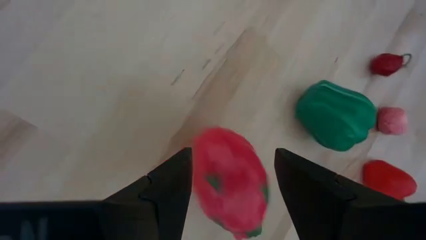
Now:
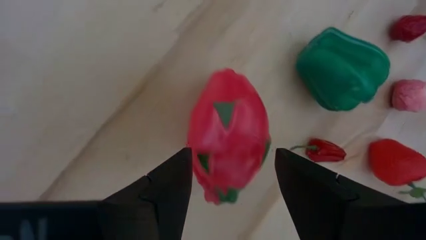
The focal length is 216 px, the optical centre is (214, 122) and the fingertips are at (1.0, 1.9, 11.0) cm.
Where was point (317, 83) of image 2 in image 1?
[315, 128]
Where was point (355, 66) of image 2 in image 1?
[345, 114]
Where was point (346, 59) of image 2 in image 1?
[339, 110]
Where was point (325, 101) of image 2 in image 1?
[322, 141]
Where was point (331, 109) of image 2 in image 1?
[329, 147]
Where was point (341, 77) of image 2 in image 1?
[336, 125]
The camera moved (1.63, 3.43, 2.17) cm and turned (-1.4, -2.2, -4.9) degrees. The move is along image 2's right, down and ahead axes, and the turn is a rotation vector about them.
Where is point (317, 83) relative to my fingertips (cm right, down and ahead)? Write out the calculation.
Match in image 1: (315, 128)
Lens distortion: small
Corrected for the turn = (315, 128) rotated by (1.4, 2.2, 4.9) degrees = (325, 132)
Shift in y = 132 - 83 = 49 px
Pixels from centre = 132 - 122 = 10 px
Depth = (focal length · move down - pixels from centre · move ahead) / shift = (216 · 3.43 - 10 · 2.17) / 49 = (740.88 - 21.7) / 49 = 719.18 / 49 = 14.7 cm
Right of the camera = (x - centre x) · depth / focal length = (317 - 214) · 14.7 / 216 = 7.0 cm
Down from the camera = (y - centre y) · depth / focal length = (83 - 122) · 14.7 / 216 = -2.7 cm
Offset = (right, down, depth) - fingertips = (7.0, -2.7, 14.7) - (1.0, 1.9, 11.0) = (6.0, -4.6, 3.7) cm
Between the fingers? no
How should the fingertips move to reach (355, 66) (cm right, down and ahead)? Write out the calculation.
Match in image 1: (345, 114)
Lens distortion: small
Corrected for the turn = (345, 114) rotated by (1.4, 2.2, 4.9) degrees = (357, 120)
Shift in y = 120 - 66 = 54 px
Pixels from centre = 120 - 122 = -2 px
Depth = (focal length · move down - pixels from centre · move ahead) / shift = (216 · 3.43 - (-2) · 2.17) / 54 = (740.88 - (-4.34)) / 54 = 745.22 / 54 = 13.8 cm
Right of the camera = (x - centre x) · depth / focal length = (355 - 214) · 13.8 / 216 = 9.0 cm
Down from the camera = (y - centre y) · depth / focal length = (66 - 122) · 13.8 / 216 = -3.6 cm
Offset = (right, down, depth) - fingertips = (9.0, -3.6, 13.8) - (1.0, 1.9, 11.0) = (8.0, -5.5, 2.8) cm
Between the fingers? no
